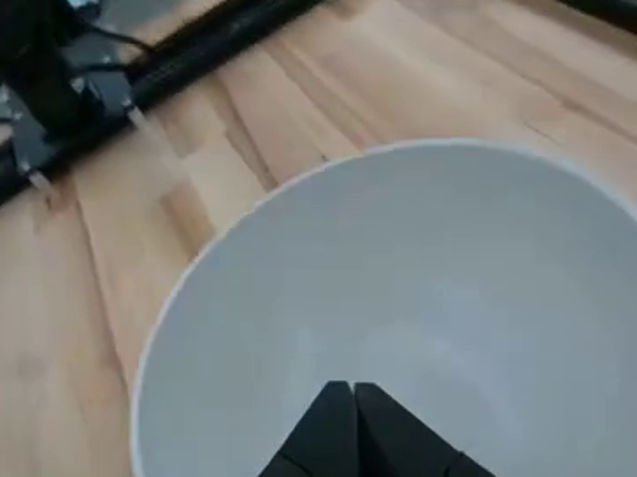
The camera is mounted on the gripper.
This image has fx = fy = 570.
To reach the white bowl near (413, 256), how far do I go left or right, up or down, forward or back, in cm? 2.7cm to the right, 0.2cm up and 10.0cm forward to get there.
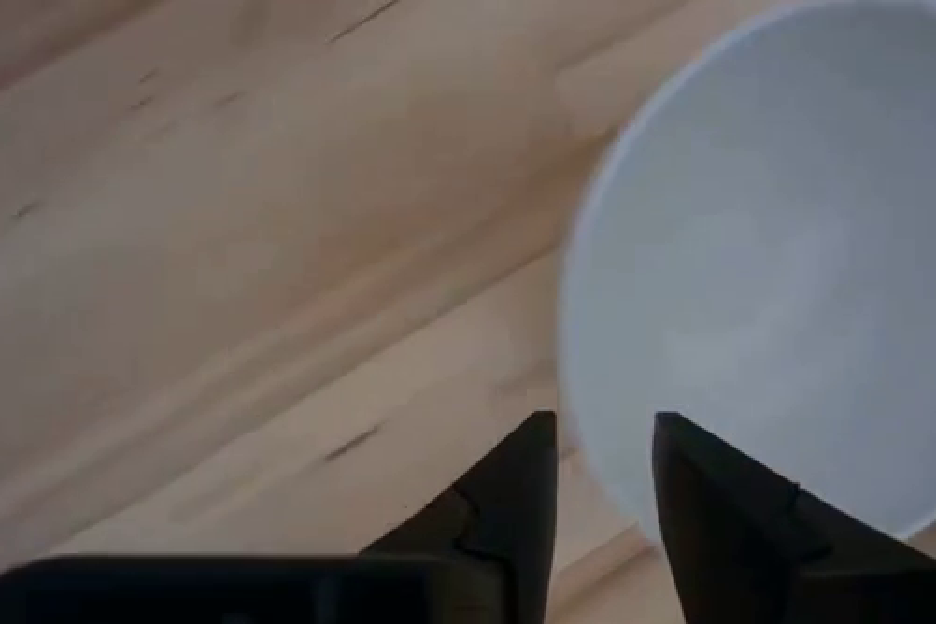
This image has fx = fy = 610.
To reach the white bowl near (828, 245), how far do I go left or right, up or down, forward or back, in cm? 8.1cm to the right, 1.6cm up and 10.8cm forward to get there.
